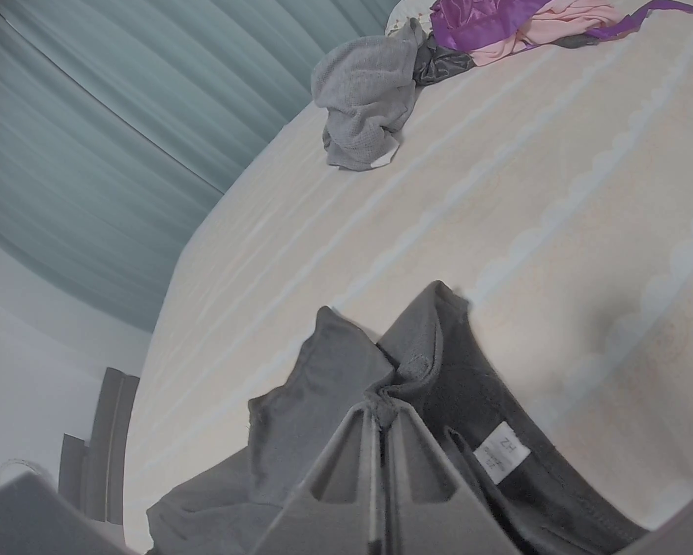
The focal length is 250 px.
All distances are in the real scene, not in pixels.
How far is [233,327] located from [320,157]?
32.7cm

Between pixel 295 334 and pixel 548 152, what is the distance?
0.878ft

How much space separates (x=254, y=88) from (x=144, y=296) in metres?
1.768

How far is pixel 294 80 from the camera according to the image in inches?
44.30

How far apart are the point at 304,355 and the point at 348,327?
1.99 inches

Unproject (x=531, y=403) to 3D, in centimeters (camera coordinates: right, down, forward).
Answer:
(8.7, 6.1, 9.5)

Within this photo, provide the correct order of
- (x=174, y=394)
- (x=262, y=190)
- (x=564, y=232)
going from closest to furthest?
(x=564, y=232), (x=174, y=394), (x=262, y=190)

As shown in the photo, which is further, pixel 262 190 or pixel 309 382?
pixel 262 190

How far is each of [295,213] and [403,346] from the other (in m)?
0.300

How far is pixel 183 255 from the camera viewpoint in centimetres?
123.5

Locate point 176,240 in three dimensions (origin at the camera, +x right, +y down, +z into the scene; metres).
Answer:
(-1.171, -0.243, 1.581)

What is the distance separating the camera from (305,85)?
3.786ft

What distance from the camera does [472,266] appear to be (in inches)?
5.97

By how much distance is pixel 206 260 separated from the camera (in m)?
0.682

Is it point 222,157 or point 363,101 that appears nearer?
point 363,101

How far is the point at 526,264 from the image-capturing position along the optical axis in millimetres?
127

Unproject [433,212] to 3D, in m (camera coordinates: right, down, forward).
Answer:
(0.070, -0.053, 0.195)

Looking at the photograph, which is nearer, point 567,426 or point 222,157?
point 567,426

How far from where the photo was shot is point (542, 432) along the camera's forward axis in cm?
8.4

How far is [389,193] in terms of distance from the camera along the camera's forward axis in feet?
0.813

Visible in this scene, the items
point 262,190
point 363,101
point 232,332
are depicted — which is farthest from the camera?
point 262,190

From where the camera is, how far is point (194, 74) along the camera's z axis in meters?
0.983

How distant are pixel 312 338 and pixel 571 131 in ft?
0.887
